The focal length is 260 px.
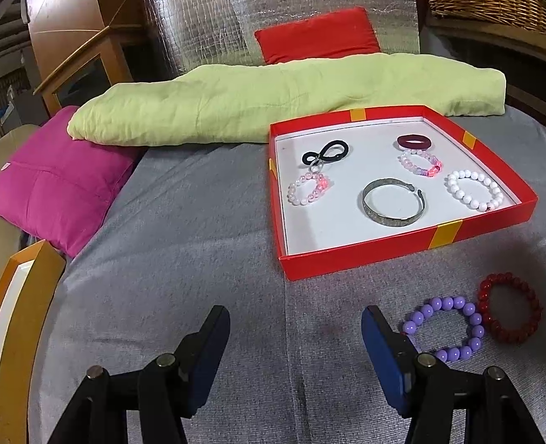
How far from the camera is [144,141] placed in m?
0.391

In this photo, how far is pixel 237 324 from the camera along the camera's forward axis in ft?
0.592

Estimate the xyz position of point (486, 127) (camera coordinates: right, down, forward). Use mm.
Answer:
(388, -190, 325)

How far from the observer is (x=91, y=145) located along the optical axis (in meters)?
0.390

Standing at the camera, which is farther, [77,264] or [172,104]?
[172,104]

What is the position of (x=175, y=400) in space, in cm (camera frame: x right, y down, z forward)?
(-3.1, 5.3, 5.9)

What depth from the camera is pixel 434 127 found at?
12.87 inches

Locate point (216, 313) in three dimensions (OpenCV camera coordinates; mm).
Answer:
(-26, 40, 107)

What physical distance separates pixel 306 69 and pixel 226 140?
0.644 ft

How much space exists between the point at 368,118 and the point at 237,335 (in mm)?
362

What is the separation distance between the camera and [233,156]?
1.271ft

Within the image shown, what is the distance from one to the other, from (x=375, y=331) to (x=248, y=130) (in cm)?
36.1

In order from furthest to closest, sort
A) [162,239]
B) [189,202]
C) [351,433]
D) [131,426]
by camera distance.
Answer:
[189,202], [162,239], [131,426], [351,433]

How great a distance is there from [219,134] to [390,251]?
12.62 inches

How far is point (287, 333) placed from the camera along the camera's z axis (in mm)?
165

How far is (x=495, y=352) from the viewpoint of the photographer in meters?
0.104

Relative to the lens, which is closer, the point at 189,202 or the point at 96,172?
the point at 189,202

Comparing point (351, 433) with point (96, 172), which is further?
point (96, 172)

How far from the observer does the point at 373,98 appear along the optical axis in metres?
0.382

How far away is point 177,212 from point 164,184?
96 mm

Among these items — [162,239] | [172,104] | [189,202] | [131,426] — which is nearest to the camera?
[131,426]

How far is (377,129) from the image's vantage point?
13.65 inches

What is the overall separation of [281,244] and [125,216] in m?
0.270
